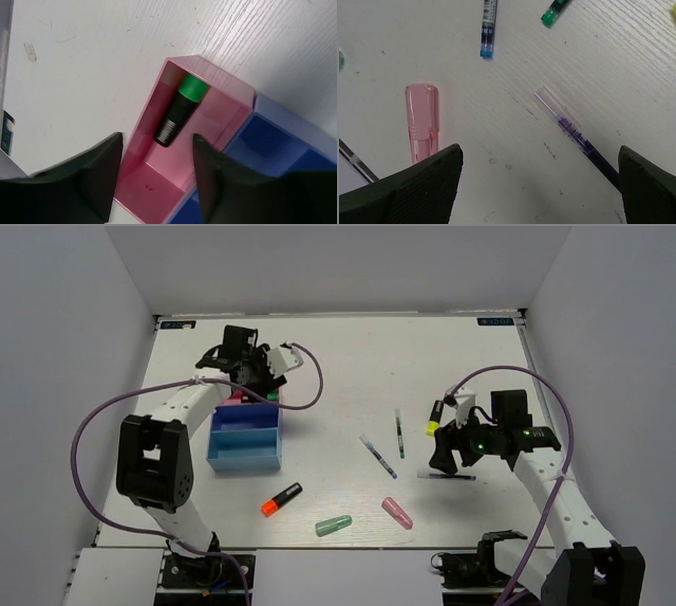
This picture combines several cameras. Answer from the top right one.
TCP advance needed to reach the thin purple pen seen at <578, 141> ... 58 mm.
the thin purple pen seen at <578, 141> left-right relation to gripper ... Right.
